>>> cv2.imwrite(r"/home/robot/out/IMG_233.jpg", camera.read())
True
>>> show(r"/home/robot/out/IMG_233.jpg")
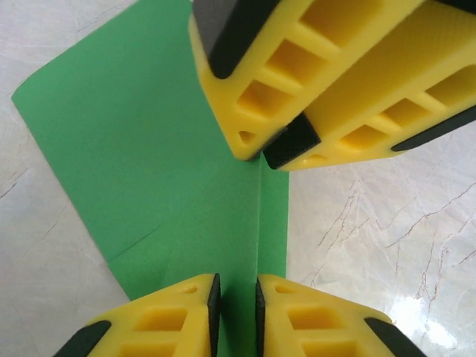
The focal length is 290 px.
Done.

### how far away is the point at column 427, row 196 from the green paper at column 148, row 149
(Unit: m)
0.14

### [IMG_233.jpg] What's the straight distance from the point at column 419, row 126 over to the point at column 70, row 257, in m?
0.13

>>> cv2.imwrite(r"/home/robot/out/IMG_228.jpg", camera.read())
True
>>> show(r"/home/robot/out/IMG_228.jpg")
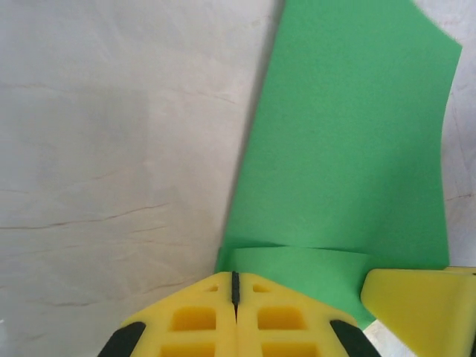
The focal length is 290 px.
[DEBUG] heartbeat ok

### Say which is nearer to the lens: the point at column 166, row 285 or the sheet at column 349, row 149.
point at column 166, row 285

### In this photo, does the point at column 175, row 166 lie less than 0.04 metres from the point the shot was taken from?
No.

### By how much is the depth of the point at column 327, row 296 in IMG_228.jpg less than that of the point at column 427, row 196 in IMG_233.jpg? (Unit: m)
0.03

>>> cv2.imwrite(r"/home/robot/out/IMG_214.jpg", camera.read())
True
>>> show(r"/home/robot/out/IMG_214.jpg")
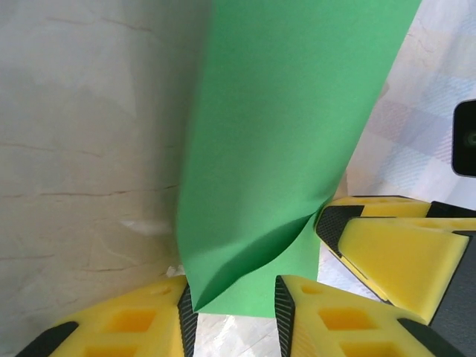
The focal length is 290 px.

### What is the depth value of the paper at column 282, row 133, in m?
0.10

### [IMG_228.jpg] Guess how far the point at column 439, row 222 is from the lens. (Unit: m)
0.15

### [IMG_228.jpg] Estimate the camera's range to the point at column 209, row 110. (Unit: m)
0.09

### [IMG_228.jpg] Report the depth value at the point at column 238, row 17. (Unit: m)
0.09

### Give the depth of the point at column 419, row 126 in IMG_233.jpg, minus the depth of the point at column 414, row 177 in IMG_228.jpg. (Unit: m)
-0.06

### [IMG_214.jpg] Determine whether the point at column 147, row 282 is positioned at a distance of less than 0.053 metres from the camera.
No.

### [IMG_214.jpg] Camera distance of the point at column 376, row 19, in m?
0.10

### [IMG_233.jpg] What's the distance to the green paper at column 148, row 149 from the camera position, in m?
0.14

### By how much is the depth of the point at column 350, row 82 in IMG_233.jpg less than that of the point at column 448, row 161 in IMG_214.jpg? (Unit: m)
0.30

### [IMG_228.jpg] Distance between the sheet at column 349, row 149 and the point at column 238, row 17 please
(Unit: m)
0.06

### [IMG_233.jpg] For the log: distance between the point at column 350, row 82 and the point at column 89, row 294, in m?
0.12

